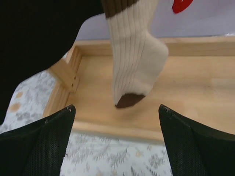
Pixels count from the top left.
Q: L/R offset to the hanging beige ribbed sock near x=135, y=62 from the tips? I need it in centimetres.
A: right by 2.3 cm
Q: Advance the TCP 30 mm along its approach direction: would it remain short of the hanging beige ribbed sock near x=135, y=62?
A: yes
